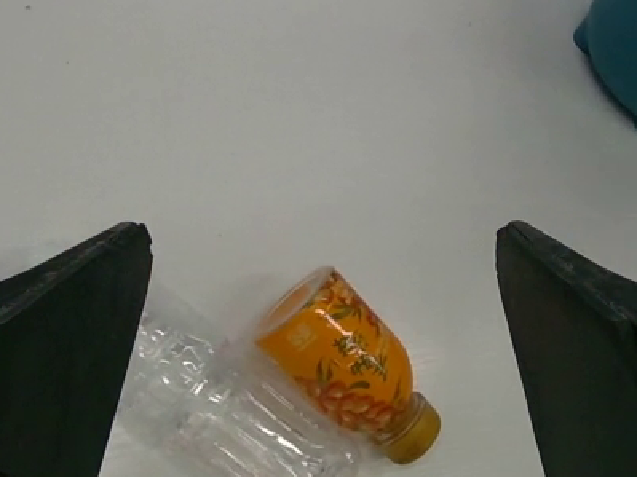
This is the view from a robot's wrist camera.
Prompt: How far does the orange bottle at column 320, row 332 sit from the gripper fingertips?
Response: 208 millimeters

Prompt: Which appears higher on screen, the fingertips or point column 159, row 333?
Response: the fingertips

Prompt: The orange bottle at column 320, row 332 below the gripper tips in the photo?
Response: yes

